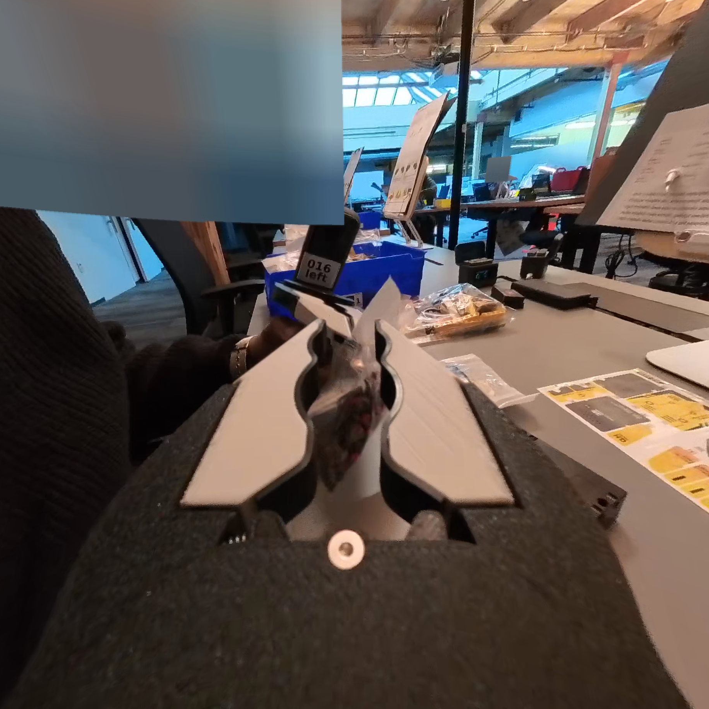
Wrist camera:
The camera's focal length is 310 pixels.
Operator: Let me check the distance from the spot at pixel column 162, row 242 to the spot at pixel column 55, row 480.
(A) 70 centimeters
(B) 116 centimeters
Robot: (B)
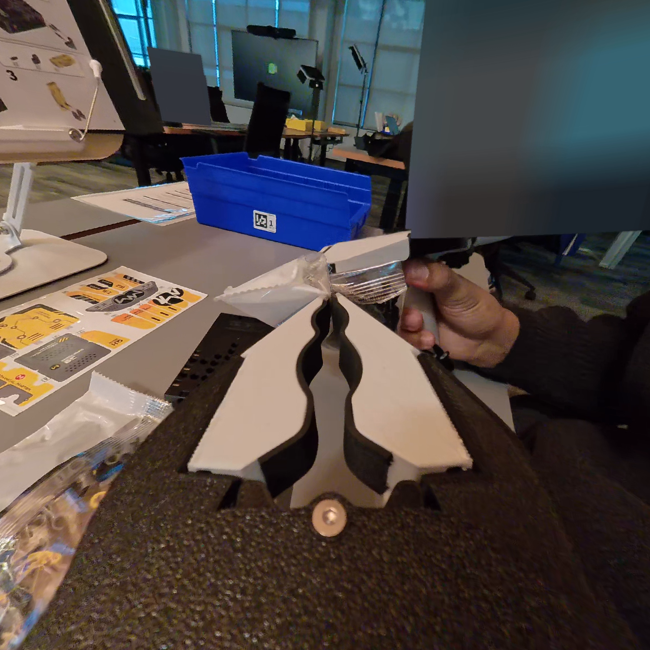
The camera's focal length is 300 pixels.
Operator: Let me check the distance from the spot at pixel column 157, row 267 to the spot at pixel column 218, row 302.
(A) 23 centimeters
(B) 12 centimeters
Robot: (B)
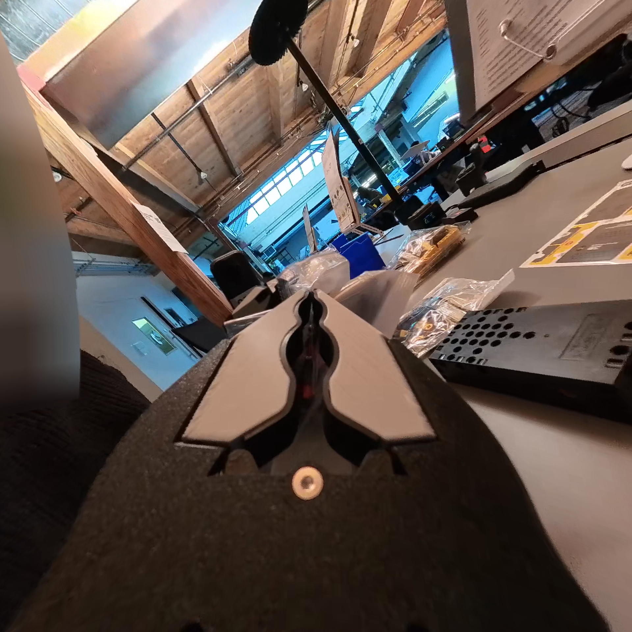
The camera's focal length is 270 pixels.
Operator: Let me check the distance from the spot at pixel column 594, row 424 to the spot at pixel column 410, row 302.
(A) 27 centimeters
(B) 43 centimeters
Robot: (A)
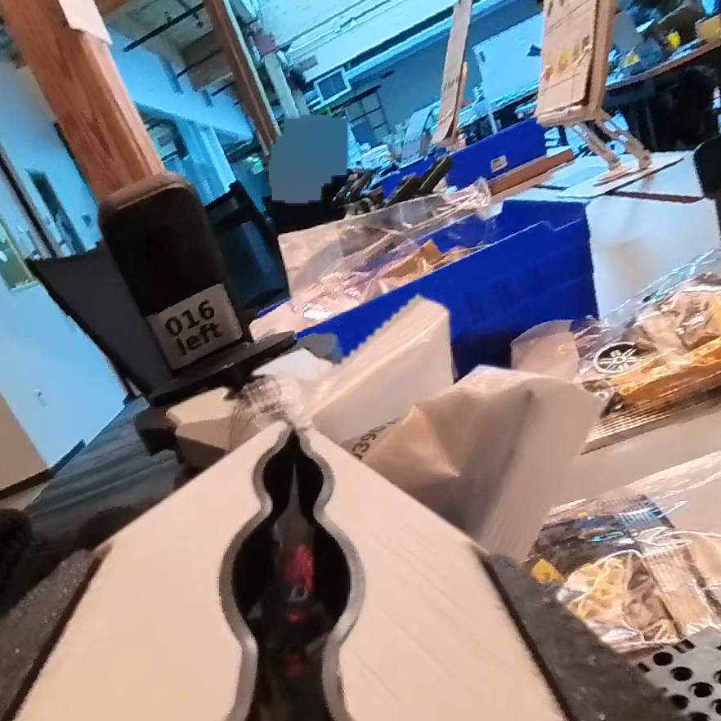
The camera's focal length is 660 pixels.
Operator: Let me check the distance from the spot at pixel column 282, row 435 to the spot at pixel column 64, row 538.
(A) 19 centimeters
(B) 37 centimeters
Robot: (B)
